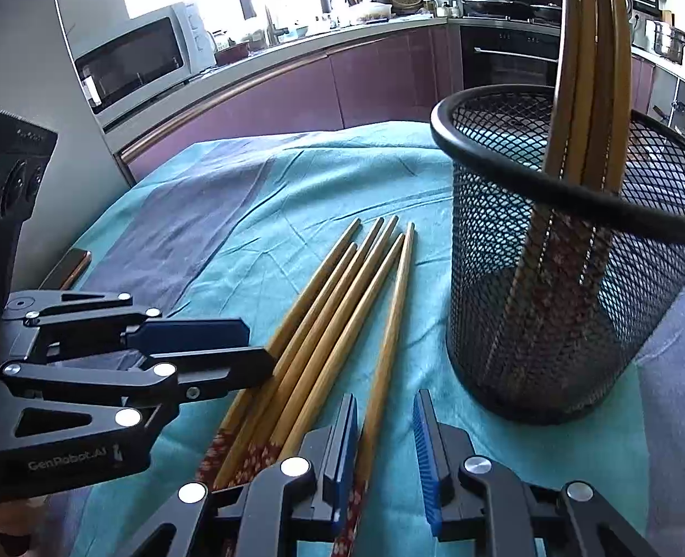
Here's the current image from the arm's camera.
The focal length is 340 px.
Prompt: Estimate the extra distance from the camera to the point at column 231, row 298 compared with the point at column 498, row 360. Report lengths in inches. Digits only.
Response: 3.6

Prompt: Estimate the extra distance from the camera to the point at column 244, row 98 compared with the point at column 202, row 152. Report lengths in inches. Digits only.
Response: 11.2

Prompt: Estimate the extra distance from the camera to the point at column 201, row 313 compared with the point at column 504, row 400. Report lengths in inches. Digits only.
Response: 3.2

Prompt: From the point at column 201, row 313, how far is the point at column 202, row 152, in inches? Digits only.
Response: 12.7

Prompt: What distance is the point at column 527, row 97 from the camera at, in inches? Digits only.
Response: 3.7

Prompt: Could you tell me how far apart the point at column 231, row 298 and the point at column 244, row 98 really are, in inches? Digits only.
Response: 27.5

Prompt: dist the point at column 527, row 97 to the point at column 504, row 400, in inches? Digits only.
Response: 4.3

